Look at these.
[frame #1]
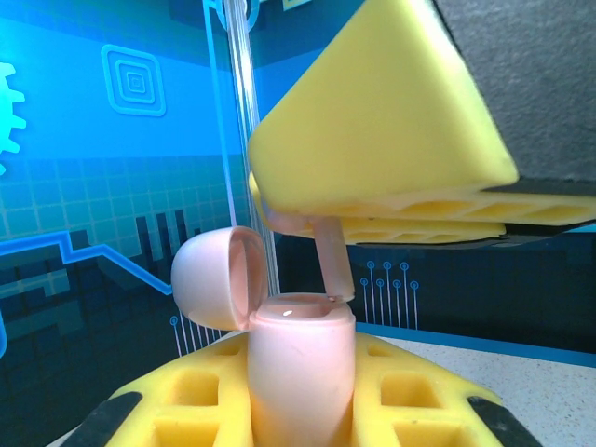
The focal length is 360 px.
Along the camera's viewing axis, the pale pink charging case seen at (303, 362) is 5.8 cm out.
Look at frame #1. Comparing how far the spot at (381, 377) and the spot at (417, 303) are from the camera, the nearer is the spot at (381, 377).
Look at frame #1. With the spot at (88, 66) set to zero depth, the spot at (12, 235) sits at -9.0 cm.
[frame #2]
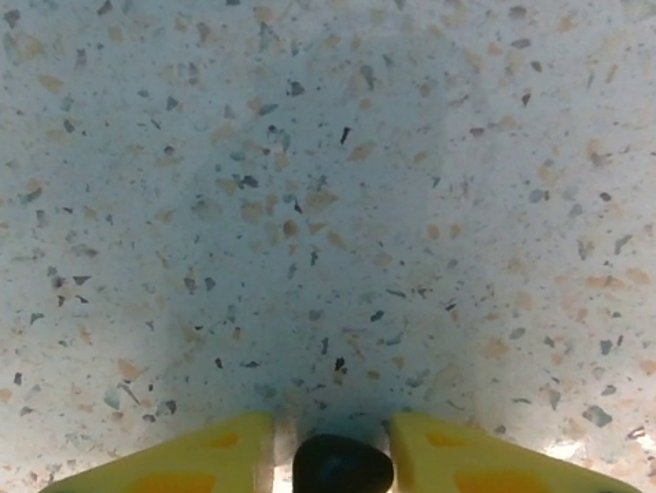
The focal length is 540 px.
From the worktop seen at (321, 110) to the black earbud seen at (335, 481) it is 5.9 cm.
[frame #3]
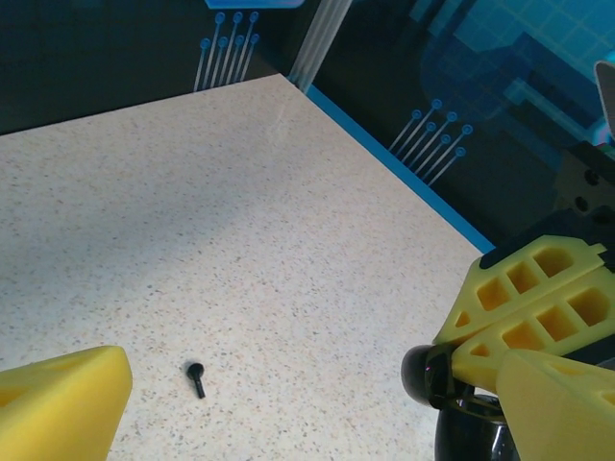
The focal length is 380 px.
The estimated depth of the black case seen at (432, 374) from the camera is 11.9 cm.
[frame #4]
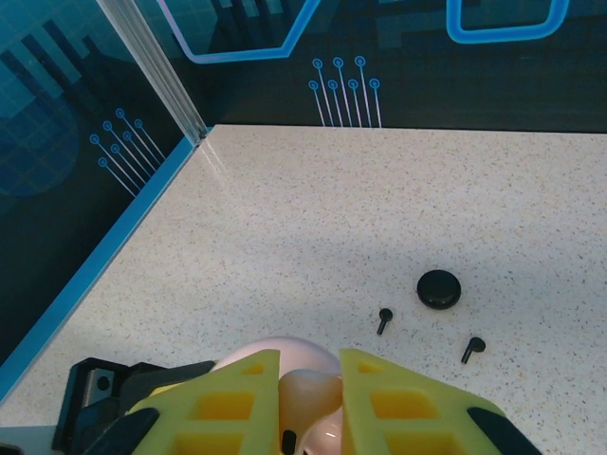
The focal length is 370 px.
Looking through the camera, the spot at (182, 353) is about 49.1 cm away.
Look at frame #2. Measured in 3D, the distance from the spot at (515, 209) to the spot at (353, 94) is 3.1 cm.
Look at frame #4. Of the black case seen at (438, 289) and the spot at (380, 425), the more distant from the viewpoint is the black case seen at (438, 289).
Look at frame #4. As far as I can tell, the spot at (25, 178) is 57.6 cm from the camera.
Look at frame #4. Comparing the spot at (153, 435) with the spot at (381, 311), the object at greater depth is the spot at (381, 311).
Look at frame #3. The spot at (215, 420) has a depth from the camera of 34.4 cm.
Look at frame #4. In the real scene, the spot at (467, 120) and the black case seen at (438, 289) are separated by 30.8 cm, point to point.
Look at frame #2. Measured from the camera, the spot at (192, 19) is 7.9 cm away.
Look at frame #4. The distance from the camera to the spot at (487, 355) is 38.7 cm.
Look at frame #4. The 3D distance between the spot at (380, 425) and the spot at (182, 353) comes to 48.4 cm.
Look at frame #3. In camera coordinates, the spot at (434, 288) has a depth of 57.7 cm.
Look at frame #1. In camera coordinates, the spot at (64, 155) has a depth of 54.6 cm.
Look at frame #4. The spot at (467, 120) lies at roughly 58.7 cm from the camera.
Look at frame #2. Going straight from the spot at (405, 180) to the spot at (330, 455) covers 4.6 cm.
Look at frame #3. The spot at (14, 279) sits 34.5 cm from the camera.
